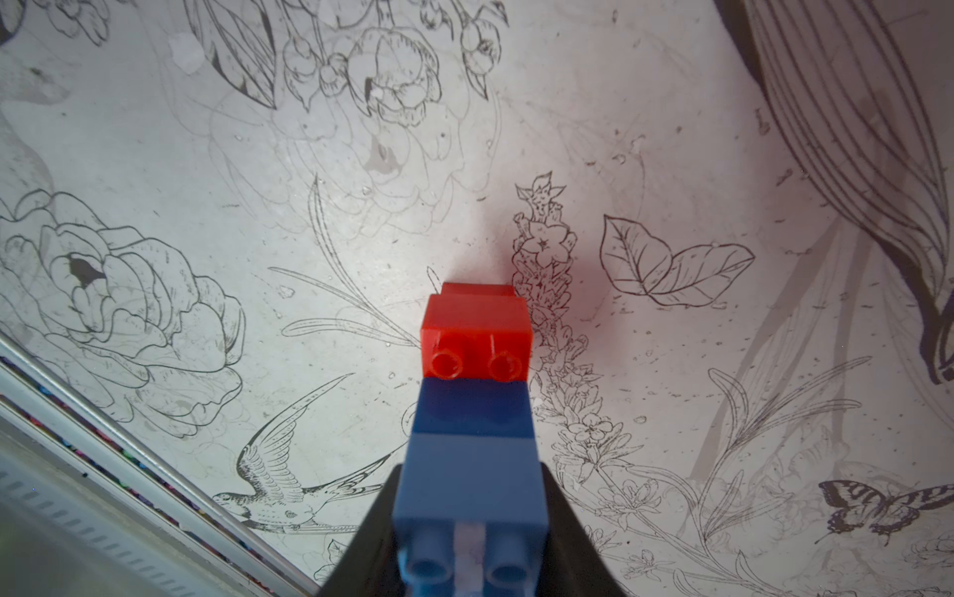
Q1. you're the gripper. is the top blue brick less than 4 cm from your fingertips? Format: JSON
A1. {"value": true}

